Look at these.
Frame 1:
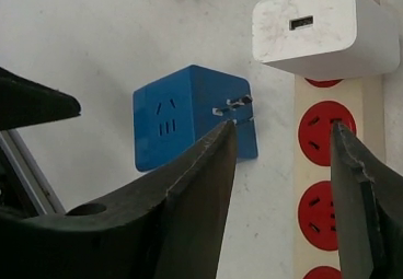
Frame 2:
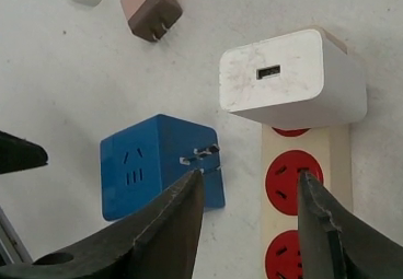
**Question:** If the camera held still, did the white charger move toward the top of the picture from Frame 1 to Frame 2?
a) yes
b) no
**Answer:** b) no

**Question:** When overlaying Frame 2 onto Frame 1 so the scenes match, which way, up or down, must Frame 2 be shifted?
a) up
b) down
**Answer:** a) up

